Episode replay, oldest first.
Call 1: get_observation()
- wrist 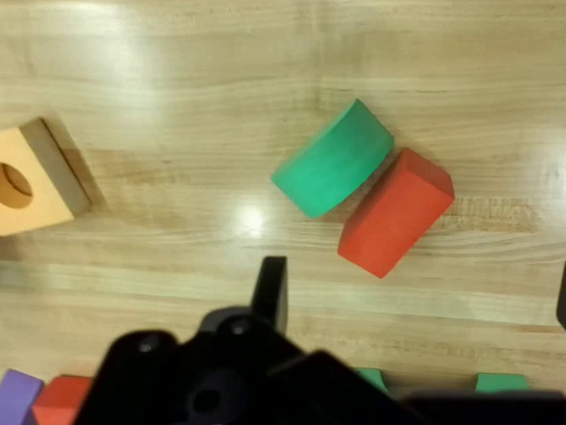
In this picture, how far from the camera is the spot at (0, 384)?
20.2 in

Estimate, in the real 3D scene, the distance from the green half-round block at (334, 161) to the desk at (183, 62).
4.7 in

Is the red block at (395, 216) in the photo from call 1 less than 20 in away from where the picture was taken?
yes

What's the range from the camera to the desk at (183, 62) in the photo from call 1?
13.0 in

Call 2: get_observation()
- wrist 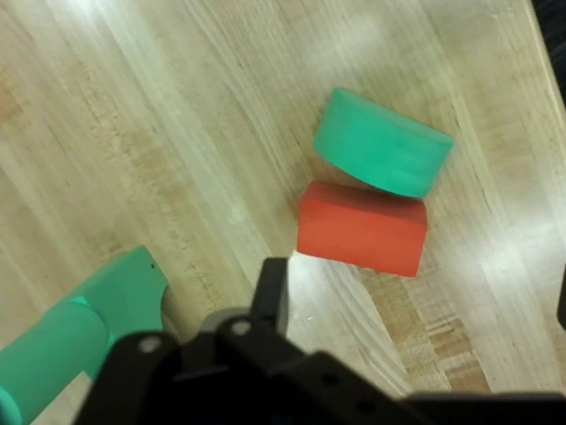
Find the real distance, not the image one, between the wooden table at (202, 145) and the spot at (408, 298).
7.0 in

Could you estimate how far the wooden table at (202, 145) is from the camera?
13.5 in

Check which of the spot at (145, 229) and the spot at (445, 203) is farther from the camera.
the spot at (145, 229)

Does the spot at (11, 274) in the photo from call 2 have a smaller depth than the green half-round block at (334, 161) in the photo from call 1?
no

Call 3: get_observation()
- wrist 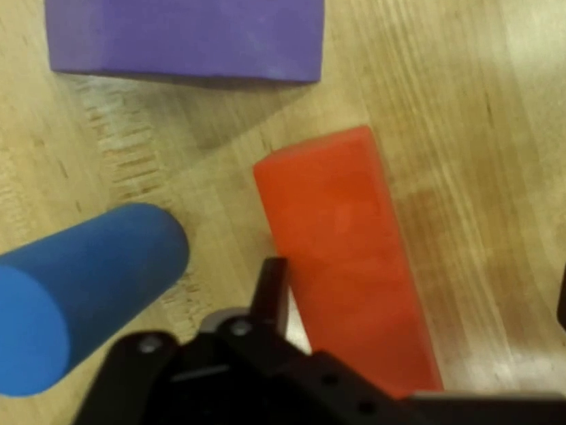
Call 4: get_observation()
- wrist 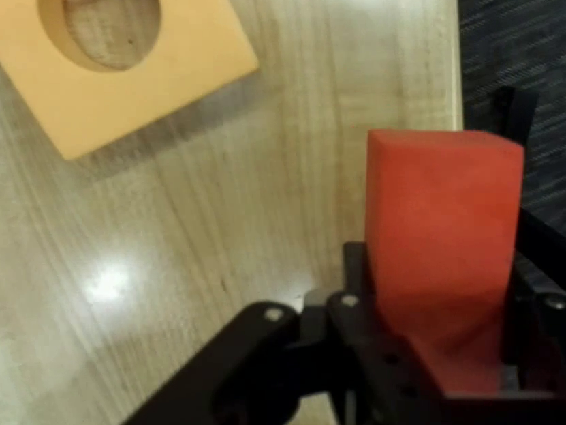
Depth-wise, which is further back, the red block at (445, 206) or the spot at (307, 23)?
the spot at (307, 23)

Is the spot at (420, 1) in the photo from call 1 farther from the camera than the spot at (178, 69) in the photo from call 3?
yes

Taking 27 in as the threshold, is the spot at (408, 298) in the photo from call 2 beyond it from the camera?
no

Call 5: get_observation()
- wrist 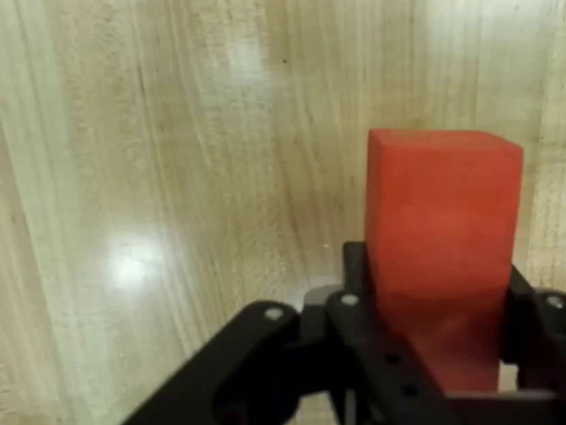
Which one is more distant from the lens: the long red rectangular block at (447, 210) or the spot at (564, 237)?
the spot at (564, 237)

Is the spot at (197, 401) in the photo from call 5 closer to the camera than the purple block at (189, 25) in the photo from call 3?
yes

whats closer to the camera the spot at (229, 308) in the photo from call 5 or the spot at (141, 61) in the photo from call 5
the spot at (141, 61) in the photo from call 5

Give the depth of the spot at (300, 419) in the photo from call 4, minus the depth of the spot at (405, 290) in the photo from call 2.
-3.8 in

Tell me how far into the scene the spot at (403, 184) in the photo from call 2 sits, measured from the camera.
11.1 in

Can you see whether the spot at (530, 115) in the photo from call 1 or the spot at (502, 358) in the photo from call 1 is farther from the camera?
the spot at (502, 358) in the photo from call 1

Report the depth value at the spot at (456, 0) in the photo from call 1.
10.9 in

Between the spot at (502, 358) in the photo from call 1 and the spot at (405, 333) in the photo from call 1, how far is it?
3.2 in

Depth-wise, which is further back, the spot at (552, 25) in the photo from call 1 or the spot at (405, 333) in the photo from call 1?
the spot at (405, 333) in the photo from call 1

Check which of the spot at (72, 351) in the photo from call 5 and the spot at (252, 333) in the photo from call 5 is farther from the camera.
the spot at (72, 351) in the photo from call 5

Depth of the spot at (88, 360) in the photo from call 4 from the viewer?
9.2 in

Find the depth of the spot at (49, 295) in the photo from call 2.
16.7 in

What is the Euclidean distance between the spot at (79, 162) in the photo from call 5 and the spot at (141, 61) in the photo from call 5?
1.9 in

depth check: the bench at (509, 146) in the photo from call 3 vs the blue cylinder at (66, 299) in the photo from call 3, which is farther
the bench

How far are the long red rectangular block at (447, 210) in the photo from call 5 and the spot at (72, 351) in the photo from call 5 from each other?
7.3 in

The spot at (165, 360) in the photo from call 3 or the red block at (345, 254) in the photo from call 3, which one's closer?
the spot at (165, 360) in the photo from call 3

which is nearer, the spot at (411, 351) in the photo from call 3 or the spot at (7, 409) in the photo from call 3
the spot at (411, 351) in the photo from call 3

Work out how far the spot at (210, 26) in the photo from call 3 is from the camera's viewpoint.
6.1 in

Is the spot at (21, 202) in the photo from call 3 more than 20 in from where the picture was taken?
no

